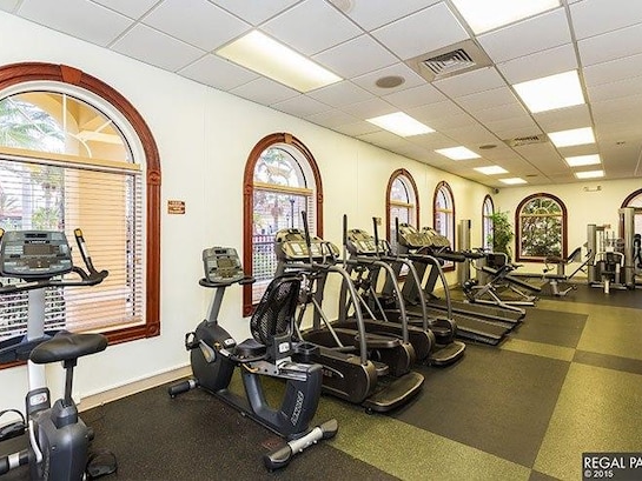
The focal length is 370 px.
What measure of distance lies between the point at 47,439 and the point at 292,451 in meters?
1.34

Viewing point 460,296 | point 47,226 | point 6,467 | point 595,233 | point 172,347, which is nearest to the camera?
point 6,467

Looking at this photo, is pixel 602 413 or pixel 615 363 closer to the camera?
pixel 602 413

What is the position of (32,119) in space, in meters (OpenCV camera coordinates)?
(-2.30, -0.97, 2.91)

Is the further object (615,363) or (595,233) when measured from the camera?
(595,233)

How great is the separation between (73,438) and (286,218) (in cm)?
367

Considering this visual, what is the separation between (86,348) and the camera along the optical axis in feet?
6.06

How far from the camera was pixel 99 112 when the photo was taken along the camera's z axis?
10.7ft

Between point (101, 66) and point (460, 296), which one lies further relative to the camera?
point (460, 296)

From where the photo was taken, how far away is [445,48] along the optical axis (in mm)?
3217

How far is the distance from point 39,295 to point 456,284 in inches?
346

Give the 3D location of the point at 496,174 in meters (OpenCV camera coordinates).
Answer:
(4.58, -1.73, 9.80)

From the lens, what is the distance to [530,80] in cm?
391

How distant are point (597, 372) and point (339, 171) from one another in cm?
403

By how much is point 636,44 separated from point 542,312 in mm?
4791

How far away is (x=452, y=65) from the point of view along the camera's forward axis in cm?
359

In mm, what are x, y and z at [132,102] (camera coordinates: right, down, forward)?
(-1725, -1260, 3356)

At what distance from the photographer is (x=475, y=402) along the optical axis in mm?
3197

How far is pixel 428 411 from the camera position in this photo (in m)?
3.05

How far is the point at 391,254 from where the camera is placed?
506cm

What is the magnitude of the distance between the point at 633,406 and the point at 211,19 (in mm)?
4557

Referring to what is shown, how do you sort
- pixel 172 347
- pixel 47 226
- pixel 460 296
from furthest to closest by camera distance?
pixel 460 296 → pixel 172 347 → pixel 47 226

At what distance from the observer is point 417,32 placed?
2.96 metres
